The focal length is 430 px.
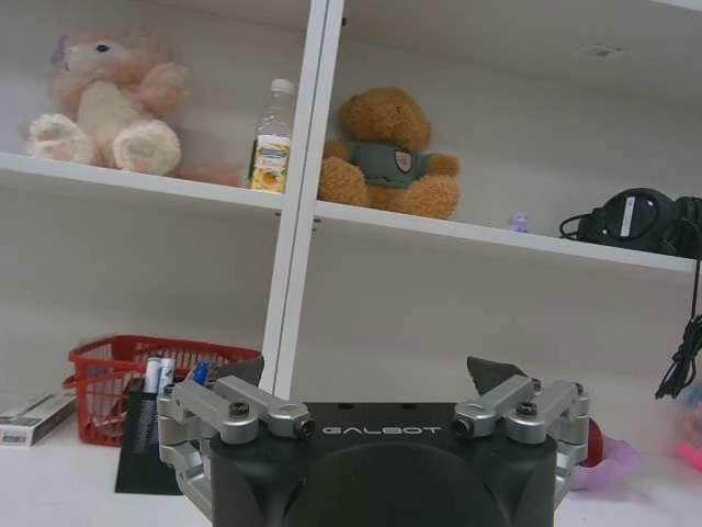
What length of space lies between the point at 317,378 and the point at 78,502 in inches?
15.25

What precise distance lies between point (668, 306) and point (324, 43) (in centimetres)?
79.1

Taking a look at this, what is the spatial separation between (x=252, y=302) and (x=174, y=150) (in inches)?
11.21

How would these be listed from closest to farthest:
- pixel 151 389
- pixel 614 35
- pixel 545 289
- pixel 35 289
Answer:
pixel 151 389 < pixel 614 35 < pixel 35 289 < pixel 545 289

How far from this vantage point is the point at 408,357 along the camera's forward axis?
2.488ft

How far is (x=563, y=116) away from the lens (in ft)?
2.59

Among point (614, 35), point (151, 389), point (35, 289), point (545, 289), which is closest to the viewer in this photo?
point (151, 389)

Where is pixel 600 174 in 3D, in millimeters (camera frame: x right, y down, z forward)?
(479, -174, 800)

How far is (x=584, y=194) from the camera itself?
0.80 metres

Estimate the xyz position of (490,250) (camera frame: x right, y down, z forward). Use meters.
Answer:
(0.210, -0.023, 0.620)

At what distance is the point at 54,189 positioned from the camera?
0.60 m

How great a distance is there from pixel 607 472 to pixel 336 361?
1.399ft

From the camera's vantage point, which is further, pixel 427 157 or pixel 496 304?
pixel 496 304

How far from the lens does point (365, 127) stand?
662 millimetres

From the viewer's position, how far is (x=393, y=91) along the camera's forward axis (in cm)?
67.1

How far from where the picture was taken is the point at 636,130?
80.6 cm

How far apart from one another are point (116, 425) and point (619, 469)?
0.68 meters

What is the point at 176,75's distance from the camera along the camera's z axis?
0.60 m

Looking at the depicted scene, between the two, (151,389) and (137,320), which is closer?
(151,389)

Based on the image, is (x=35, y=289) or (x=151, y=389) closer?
(x=151, y=389)

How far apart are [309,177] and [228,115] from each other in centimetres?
31.1

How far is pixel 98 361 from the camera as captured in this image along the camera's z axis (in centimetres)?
52.4

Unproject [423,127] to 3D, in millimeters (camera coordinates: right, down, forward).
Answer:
(124, -221, 683)
